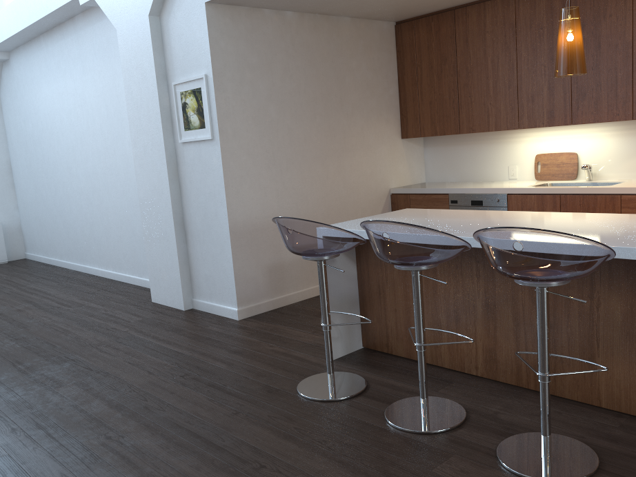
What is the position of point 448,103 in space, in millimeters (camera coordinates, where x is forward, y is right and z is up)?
(5839, 1233, 1286)

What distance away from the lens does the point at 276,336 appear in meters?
4.51

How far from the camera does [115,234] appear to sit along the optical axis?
694 centimetres

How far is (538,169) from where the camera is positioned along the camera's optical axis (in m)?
5.69

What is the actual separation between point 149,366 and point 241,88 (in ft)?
7.51

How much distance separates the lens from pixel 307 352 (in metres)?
4.10

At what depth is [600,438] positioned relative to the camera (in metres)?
2.69

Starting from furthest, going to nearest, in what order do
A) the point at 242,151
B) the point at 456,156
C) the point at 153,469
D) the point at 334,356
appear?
the point at 456,156, the point at 242,151, the point at 334,356, the point at 153,469

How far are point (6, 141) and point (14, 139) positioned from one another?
0.33 metres

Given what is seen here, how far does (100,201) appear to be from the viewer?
709cm

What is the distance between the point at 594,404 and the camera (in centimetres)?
298

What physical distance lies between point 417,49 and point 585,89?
171 centimetres

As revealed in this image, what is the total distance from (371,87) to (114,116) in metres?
2.73

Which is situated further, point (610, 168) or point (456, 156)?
point (456, 156)

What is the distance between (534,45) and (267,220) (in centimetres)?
266

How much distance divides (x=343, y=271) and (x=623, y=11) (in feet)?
10.3

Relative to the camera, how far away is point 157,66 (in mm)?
5153

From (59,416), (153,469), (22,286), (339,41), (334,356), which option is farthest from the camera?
(22,286)

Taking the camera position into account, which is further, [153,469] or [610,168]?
[610,168]

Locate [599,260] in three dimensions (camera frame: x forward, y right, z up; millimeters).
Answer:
(2278, 1040, -80)

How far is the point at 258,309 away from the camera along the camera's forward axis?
202 inches

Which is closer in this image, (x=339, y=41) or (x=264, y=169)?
(x=264, y=169)

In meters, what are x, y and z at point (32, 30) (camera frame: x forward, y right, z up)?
(7.27, -3.41, 2.49)
